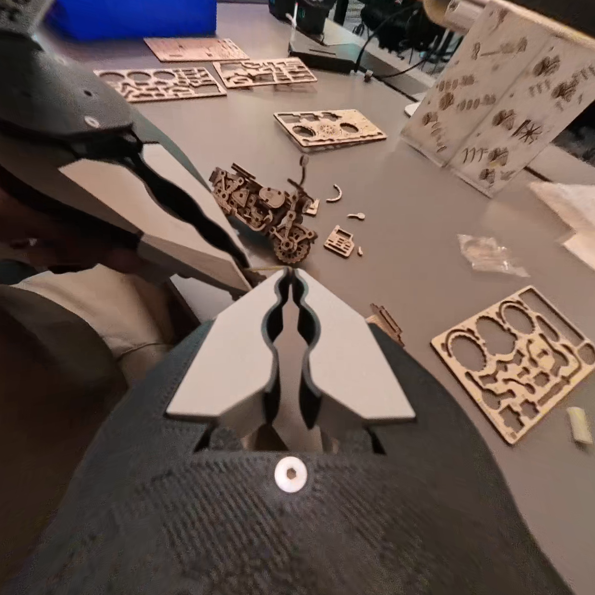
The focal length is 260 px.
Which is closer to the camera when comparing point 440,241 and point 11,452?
point 11,452

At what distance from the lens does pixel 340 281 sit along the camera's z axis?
0.840 feet

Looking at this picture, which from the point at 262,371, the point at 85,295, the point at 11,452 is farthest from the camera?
the point at 85,295

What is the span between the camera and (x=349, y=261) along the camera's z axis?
0.892ft

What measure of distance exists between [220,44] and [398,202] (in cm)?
48.9

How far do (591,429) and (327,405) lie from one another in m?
0.290

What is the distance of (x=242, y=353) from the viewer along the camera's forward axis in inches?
3.19

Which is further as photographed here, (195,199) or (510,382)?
(510,382)

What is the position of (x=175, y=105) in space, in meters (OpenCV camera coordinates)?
(-0.175, -0.273, 0.365)

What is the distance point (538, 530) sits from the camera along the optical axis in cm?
17.6

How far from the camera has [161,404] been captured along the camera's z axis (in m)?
0.066

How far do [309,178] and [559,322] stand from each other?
1.048 ft

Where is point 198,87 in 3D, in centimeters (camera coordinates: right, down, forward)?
(-15.5, -32.9, 40.3)

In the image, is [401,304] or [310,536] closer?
[310,536]

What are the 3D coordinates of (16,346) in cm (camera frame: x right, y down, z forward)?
(-17.3, 3.0, 15.8)

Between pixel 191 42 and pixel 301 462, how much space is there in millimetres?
700

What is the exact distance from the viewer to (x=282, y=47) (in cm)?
55.9

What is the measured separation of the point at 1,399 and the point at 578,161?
863 millimetres

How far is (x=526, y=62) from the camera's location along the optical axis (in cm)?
33.2

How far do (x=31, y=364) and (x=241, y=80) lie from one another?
49.7 centimetres

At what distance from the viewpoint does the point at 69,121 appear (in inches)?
4.59

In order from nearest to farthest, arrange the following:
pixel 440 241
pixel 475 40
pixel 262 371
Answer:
pixel 262 371, pixel 440 241, pixel 475 40

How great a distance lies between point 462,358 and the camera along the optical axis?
235 mm
